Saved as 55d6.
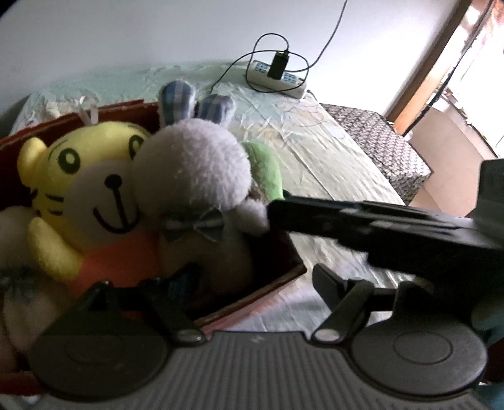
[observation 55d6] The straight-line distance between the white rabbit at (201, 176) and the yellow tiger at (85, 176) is 7.9cm.
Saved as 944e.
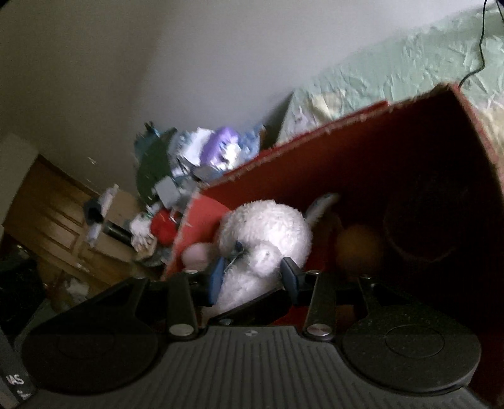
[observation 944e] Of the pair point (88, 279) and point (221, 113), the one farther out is point (88, 279).
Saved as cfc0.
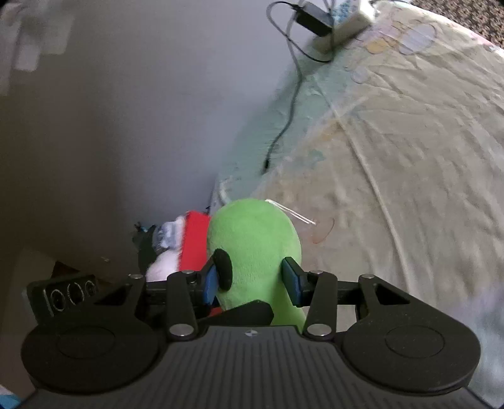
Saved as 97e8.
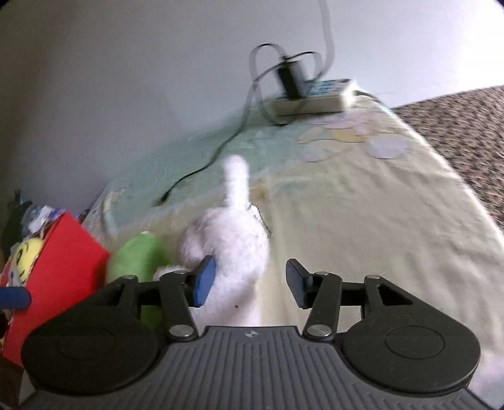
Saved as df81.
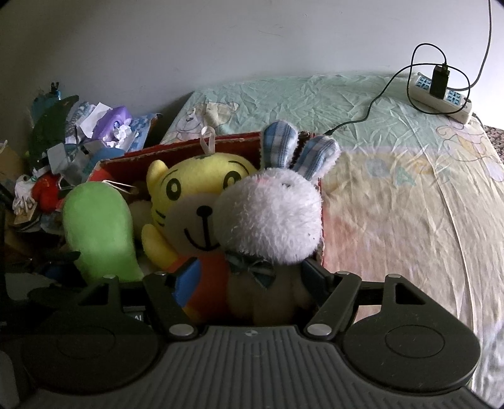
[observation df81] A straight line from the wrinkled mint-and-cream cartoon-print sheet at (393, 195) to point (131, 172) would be 37.3cm long.
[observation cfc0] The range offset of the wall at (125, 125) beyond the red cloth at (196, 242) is 36.5cm.
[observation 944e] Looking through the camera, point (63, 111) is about 93.7cm away.
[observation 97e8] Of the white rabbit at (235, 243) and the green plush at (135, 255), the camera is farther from the green plush.
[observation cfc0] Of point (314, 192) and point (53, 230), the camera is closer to point (314, 192).
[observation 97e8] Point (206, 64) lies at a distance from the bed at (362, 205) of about 47.5cm.
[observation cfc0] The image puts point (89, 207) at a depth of 109.0cm.
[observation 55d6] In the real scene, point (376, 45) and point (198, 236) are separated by 105.5cm, point to point.
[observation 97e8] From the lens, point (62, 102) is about 49.1cm away.
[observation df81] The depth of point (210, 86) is 60.9cm.
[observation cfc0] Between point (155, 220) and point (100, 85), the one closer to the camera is point (100, 85).
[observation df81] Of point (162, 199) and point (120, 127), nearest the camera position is point (162, 199).
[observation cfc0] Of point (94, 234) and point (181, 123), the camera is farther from point (94, 234).
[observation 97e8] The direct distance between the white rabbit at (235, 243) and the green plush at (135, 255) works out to 12.6cm.
